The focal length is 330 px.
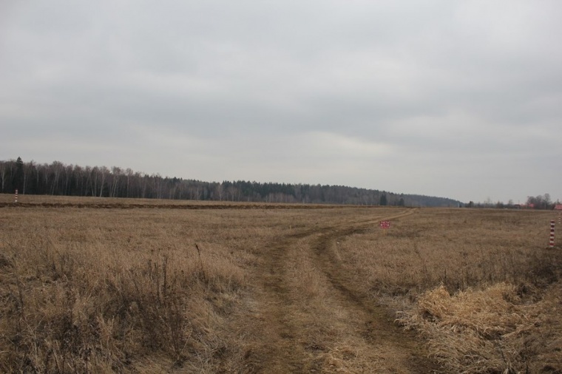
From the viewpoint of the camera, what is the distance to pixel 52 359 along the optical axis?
459cm

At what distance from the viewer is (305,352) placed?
229 inches

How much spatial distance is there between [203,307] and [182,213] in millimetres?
31261

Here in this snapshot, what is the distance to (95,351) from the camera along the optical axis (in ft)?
16.4

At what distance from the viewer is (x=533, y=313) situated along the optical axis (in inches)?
271

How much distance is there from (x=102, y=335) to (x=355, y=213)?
48758 mm

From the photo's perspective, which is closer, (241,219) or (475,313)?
(475,313)

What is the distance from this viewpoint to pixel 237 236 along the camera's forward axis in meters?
20.3

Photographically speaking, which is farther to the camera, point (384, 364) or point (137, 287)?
point (137, 287)

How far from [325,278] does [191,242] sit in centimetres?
814

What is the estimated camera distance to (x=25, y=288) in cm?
705

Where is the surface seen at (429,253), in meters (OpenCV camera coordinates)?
(7.01, 3.13, 15.61)

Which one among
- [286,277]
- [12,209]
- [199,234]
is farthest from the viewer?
[12,209]

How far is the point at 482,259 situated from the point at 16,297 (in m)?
15.5

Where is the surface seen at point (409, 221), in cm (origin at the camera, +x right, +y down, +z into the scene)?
(1538, 412, 3956)

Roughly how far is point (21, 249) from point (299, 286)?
8457mm

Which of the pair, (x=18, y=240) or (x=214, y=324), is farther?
(x=18, y=240)

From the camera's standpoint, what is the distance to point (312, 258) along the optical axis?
1519cm

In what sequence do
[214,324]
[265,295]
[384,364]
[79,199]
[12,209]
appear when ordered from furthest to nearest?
1. [79,199]
2. [12,209]
3. [265,295]
4. [214,324]
5. [384,364]

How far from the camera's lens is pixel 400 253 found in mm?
16125

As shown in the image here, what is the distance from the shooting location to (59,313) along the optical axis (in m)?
5.78

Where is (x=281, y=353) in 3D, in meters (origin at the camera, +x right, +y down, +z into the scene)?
(0.01, 2.92, 5.79)

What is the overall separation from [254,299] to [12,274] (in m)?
6.11
